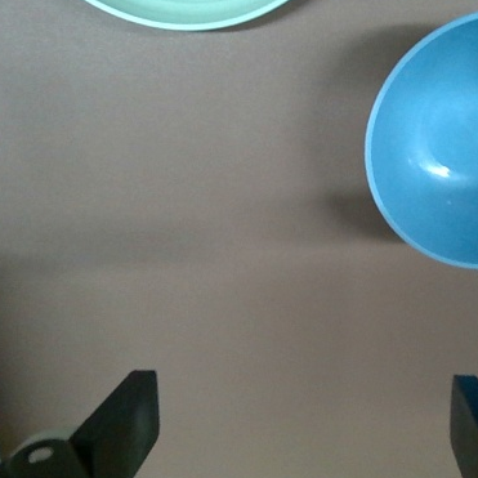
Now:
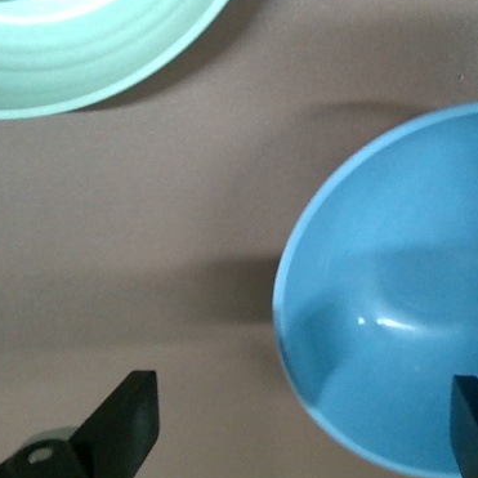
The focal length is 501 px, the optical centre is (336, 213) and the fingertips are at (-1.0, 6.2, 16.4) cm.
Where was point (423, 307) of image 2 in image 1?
[451, 159]
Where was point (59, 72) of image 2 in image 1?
[218, 3]
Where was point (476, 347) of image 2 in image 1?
out of view
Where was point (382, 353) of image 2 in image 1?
[424, 190]
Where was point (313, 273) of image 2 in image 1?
[384, 132]
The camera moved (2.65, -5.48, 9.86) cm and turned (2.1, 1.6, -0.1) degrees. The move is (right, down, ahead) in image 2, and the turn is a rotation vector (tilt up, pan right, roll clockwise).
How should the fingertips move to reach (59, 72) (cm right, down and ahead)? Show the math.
Same point in image 1: (218, 3)
Lens distortion: small
With the camera's turn undone = (218, 3) rotated by (-2.1, -1.6, 0.1) degrees = (205, 23)
Disparity in x = 205 - 59 = 146 px
Pixels from centre = 205 - 336 = -131 px
Depth = (focal length · move right - pixels from centre · move ahead) / disparity = (501 · 2.65 - (-131) · 9.86) / 146 = (1327.65 - (-1291.66)) / 146 = 2619.31 / 146 = 17.9 cm
Right of the camera = (x - centre x) · depth / focal length = (59 - 336) · 17.9 / 501 = -9.9 cm
Down from the camera = (y - centre y) · depth / focal length = (72 - 213) · 17.9 / 501 = -5.0 cm
From the fingertips = (right, down, depth) - fingertips = (-9.9, -5.0, 17.9) - (-1.0, 6.2, 16.4) = (-8.9, -11.2, 1.5) cm
Would the fingertips close on that exact spot? no
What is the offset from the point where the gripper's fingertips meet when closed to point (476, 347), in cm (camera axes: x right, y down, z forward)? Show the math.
Same point in image 1: out of view, so can't triangulate
Estimated depth ≈ 20.8 cm
Right of the camera = (x - centre x) · depth / focal length = (476 - 336) · 20.8 / 501 = 5.8 cm
Down from the camera = (y - centre y) · depth / focal length = (347 - 213) · 20.8 / 501 = 5.6 cm
From the fingertips = (right, down, depth) - fingertips = (5.8, 5.6, 20.8) - (-1.0, 6.2, 16.4) = (6.8, -0.6, 4.4) cm
Would the fingertips close on that exact spot? no
